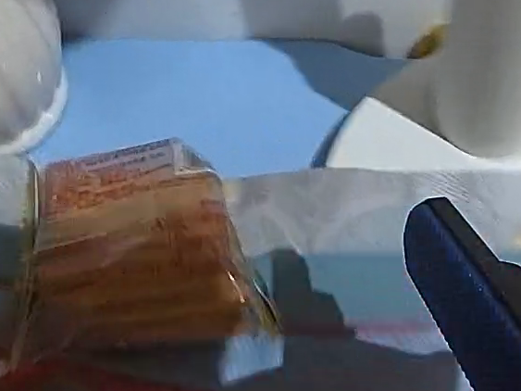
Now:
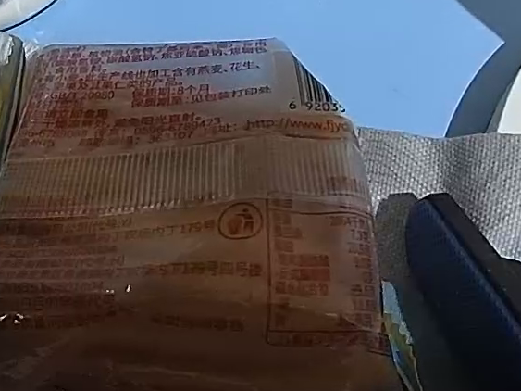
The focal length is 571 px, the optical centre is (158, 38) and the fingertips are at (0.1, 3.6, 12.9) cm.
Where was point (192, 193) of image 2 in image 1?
[134, 220]
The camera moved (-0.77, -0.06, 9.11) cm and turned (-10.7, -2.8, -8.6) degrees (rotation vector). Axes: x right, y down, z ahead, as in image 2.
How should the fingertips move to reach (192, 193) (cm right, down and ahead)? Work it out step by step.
Same point in image 1: (134, 220)
Lens distortion: too large to triangulate
Depth by eye ~ 8.1 cm
Right of the camera = (x - centre x) * depth / focal length = (192 - 158) * 8.1 / 571 = 0.5 cm
Down from the camera = (y - centre y) * depth / focal length = (193 - 38) * 8.1 / 571 = 2.2 cm
Offset = (right, down, depth) - fingertips = (0.5, 2.2, 8.1) - (0.1, 3.6, 12.9) = (0.4, -1.4, -4.8) cm
Is that point where the fingertips would close? no
